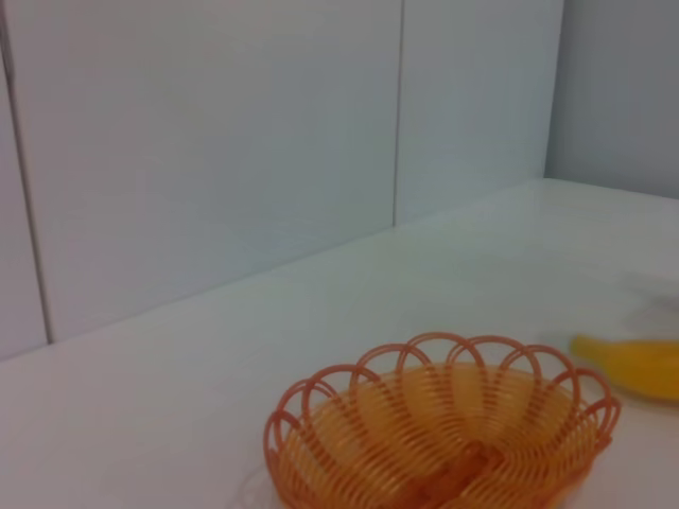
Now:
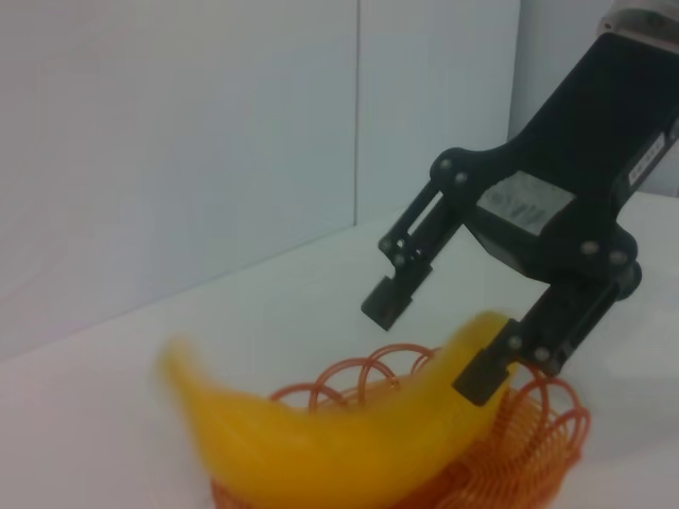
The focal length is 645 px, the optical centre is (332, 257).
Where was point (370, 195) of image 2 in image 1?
[409, 196]
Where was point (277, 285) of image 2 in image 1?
[317, 280]
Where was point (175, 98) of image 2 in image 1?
[227, 98]
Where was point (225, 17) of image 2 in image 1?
[275, 23]
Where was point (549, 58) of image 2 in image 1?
[589, 65]
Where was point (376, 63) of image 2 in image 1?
[417, 67]
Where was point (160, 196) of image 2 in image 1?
[210, 191]
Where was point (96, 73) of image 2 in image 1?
[156, 74]
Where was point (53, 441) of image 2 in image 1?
[111, 413]
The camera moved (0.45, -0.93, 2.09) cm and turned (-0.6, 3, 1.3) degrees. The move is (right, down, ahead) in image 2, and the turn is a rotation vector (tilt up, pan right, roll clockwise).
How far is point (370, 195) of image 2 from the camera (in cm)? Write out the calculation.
Match in image 1: (409, 196)
Lens distortion: small
Without the rotation = (409, 196) rotated by (0.6, -3, -1.3) degrees = (374, 188)
Disparity in y = 188 - 195 = -7 px, too small to triangulate
Estimated depth: about 69.0 cm
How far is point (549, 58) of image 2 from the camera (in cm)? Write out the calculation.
Match in image 1: (589, 65)
Lens distortion: small
Without the rotation = (589, 65) rotated by (0.6, -3, -1.3) degrees = (547, 56)
Disparity in x = 547 - 549 = -2 px, too small to triangulate
Estimated depth: about 86.8 cm
